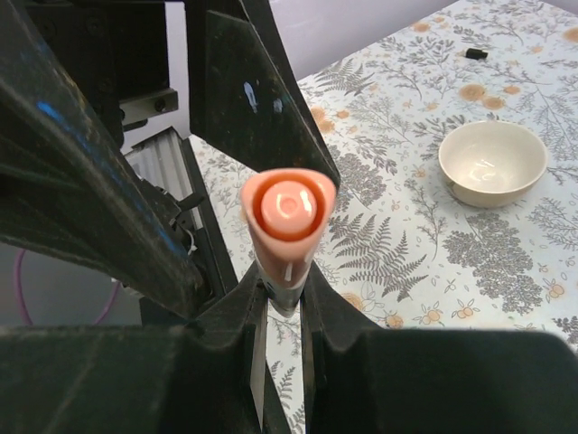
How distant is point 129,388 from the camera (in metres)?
0.032

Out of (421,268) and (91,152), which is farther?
(421,268)

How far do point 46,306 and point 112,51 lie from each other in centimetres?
58.9

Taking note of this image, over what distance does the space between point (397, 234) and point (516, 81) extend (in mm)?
334

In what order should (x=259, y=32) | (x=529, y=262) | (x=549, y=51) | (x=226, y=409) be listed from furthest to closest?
(x=549, y=51)
(x=529, y=262)
(x=259, y=32)
(x=226, y=409)

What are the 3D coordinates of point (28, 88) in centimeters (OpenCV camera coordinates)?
(-5.1, -2.6, 6.9)

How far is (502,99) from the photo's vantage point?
543 mm

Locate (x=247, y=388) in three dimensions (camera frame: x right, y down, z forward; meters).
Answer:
(-0.008, 0.030, 0.064)

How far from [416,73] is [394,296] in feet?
1.383

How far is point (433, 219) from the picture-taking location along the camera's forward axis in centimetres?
46.4

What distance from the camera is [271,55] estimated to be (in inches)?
4.57

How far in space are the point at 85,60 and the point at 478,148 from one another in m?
0.473

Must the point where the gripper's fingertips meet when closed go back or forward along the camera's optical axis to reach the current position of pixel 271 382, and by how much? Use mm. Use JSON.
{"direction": "forward", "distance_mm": 258}

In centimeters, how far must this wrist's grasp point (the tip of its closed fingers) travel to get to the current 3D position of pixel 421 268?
32.8

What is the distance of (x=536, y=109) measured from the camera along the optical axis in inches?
20.28

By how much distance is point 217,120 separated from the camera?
0.463 feet

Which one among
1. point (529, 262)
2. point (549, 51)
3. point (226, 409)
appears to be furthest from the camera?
point (549, 51)

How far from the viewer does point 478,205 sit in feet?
1.429

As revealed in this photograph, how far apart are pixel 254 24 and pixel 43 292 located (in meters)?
0.645

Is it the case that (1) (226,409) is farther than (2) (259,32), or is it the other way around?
(2) (259,32)

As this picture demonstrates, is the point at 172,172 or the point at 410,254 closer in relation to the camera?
the point at 410,254

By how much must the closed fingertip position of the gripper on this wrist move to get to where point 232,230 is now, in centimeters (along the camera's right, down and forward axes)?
(-8.6, -0.5, 39.8)

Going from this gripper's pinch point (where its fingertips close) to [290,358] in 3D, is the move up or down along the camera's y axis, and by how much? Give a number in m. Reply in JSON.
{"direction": "down", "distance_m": 0.142}

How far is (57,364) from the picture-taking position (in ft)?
0.108

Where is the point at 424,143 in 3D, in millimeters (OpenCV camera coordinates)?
(206, -118, 537)

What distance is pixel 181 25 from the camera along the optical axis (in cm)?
59.8

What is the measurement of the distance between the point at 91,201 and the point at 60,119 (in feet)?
0.059
